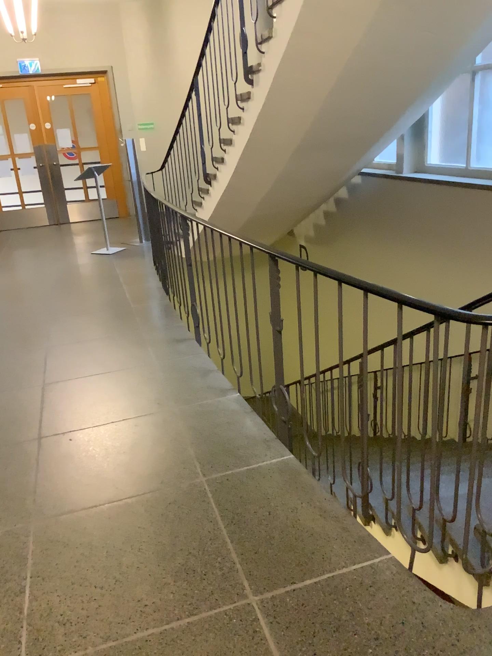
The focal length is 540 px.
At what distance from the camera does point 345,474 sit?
3.47 metres

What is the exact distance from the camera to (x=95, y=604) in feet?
5.68

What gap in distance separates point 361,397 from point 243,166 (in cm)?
323

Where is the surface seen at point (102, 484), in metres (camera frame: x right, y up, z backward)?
(-0.61, -0.70, -2.33)

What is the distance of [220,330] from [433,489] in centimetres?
153

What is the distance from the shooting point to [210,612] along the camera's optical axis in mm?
1672

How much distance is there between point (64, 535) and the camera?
204 centimetres

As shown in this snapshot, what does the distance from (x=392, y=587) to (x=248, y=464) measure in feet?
2.80

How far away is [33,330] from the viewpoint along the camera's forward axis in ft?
14.2

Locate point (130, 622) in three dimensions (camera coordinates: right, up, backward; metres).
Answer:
(-0.35, -0.92, -1.65)

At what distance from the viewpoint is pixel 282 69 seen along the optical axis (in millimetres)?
3633

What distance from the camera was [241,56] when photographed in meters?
4.09

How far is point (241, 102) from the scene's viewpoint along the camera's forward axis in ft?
14.2

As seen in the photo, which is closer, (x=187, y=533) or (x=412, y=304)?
(x=412, y=304)

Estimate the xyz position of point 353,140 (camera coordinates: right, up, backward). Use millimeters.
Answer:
(915, 1513, -4578)

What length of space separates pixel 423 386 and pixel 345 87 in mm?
2483

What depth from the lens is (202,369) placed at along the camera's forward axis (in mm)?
3355

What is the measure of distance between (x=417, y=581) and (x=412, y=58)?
3.18 metres

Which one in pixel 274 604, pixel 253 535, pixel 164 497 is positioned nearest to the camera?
pixel 274 604

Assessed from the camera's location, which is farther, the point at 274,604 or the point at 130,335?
the point at 130,335

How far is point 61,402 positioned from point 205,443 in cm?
100

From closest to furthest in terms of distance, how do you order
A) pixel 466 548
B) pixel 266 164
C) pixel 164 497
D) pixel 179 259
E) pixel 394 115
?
1. pixel 466 548
2. pixel 164 497
3. pixel 179 259
4. pixel 394 115
5. pixel 266 164

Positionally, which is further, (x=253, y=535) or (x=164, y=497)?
(x=164, y=497)
